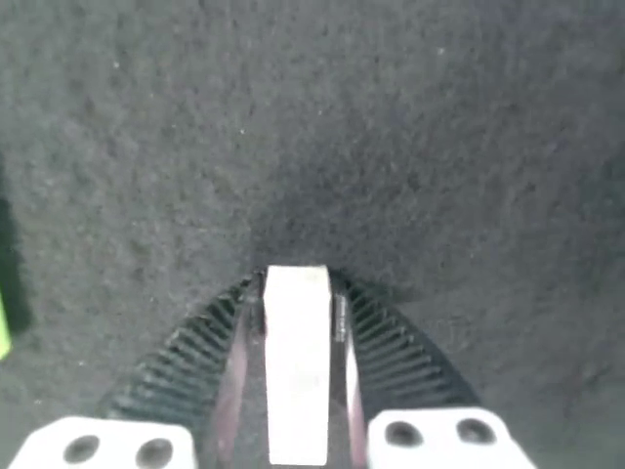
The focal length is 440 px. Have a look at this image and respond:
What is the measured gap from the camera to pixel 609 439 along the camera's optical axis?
13.4cm

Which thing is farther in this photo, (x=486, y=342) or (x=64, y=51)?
(x=486, y=342)

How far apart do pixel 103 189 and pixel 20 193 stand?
0.066 feet

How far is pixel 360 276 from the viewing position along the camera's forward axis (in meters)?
0.111

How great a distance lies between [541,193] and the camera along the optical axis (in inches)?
3.87

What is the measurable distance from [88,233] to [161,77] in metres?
0.044

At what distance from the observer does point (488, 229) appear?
0.338ft

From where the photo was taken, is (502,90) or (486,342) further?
(486,342)

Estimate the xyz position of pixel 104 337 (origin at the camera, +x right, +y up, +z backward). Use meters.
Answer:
(-0.057, -0.030, -0.125)

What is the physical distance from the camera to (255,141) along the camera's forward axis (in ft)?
0.315

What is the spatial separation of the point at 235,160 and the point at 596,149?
0.077 m

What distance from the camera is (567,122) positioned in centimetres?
9.1

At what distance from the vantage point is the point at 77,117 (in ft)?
0.314

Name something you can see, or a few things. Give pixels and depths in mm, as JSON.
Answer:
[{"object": "white block", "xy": [296, 382], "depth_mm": 121}]

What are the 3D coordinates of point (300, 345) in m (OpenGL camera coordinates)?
(-0.002, -0.030, -0.116)

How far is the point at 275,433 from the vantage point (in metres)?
0.129

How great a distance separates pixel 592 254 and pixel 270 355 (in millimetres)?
82
